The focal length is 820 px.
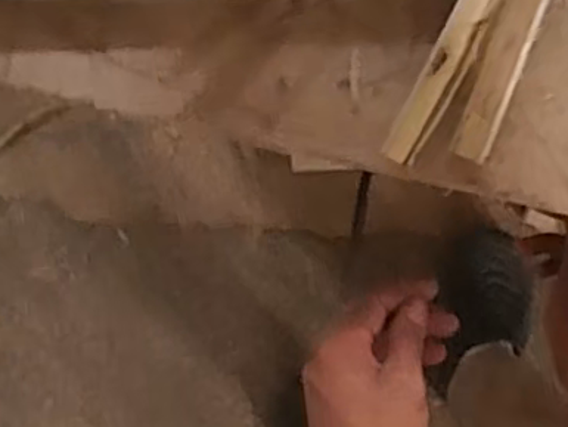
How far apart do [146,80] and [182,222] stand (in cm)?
76.5

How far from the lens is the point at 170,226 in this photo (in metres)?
1.241

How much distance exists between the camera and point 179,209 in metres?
1.237

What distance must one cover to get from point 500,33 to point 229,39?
155 mm

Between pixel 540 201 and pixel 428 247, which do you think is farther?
pixel 428 247

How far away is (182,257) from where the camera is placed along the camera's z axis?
124.2 cm

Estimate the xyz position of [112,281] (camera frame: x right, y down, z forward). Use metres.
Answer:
(-0.255, 0.098, 1.249)

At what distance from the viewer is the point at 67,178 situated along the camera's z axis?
1247 millimetres

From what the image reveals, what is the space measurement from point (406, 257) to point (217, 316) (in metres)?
0.291

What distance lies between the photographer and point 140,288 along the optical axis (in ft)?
4.095

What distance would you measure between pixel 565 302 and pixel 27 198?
2.976 feet

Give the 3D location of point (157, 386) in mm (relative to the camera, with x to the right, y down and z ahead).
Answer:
(-187, 251, 1253)

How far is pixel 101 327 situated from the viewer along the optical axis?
1253 millimetres

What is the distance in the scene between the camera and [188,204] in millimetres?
1236

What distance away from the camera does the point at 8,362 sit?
1.243 metres

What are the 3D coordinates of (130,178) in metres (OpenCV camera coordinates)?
(-0.230, -0.055, 1.237)

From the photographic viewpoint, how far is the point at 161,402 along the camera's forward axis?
1253 millimetres

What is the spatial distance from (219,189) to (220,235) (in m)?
0.068

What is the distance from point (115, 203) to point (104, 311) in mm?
160
